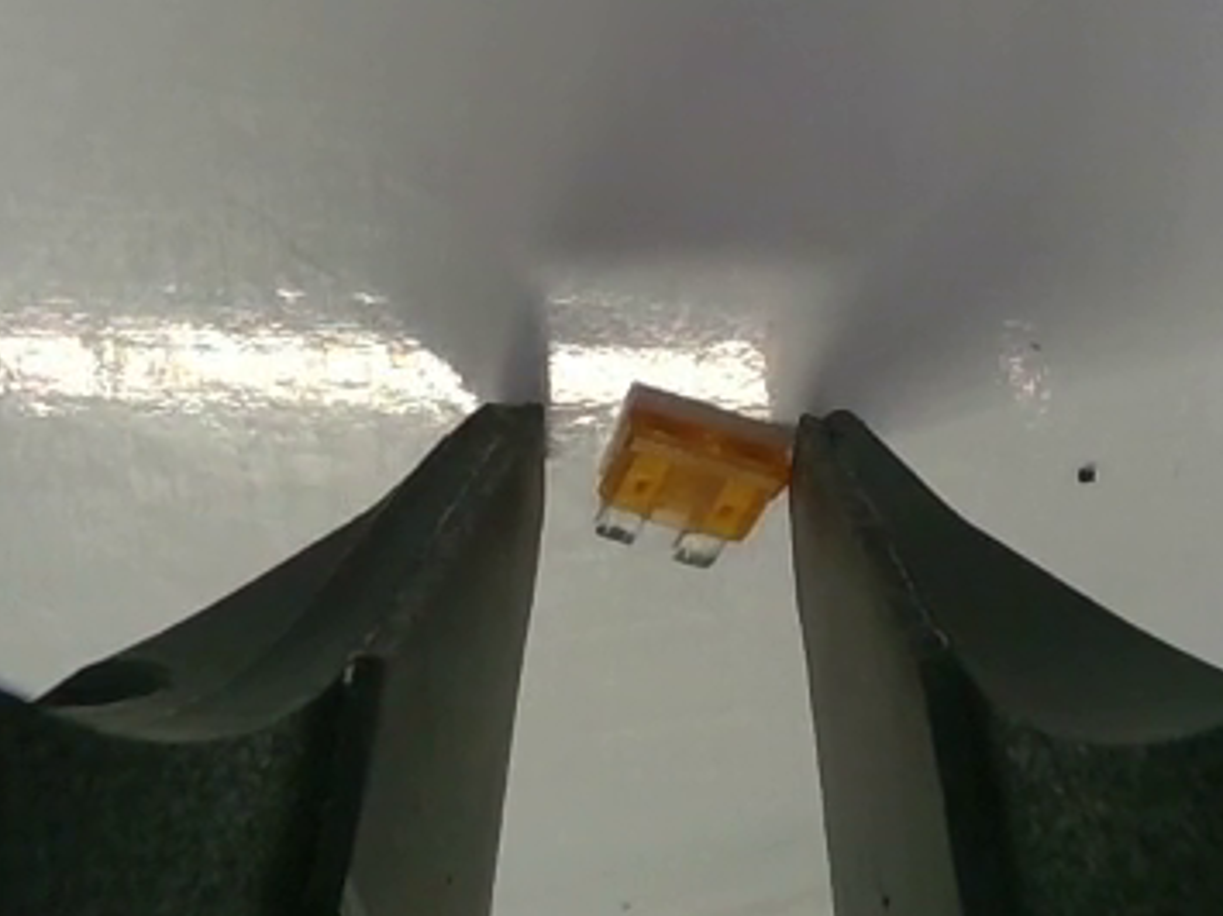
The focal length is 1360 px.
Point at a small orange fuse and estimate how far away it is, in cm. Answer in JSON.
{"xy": [694, 470], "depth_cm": 15.1}
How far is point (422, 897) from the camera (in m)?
0.081
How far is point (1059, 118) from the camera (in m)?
0.134
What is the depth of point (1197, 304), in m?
0.146
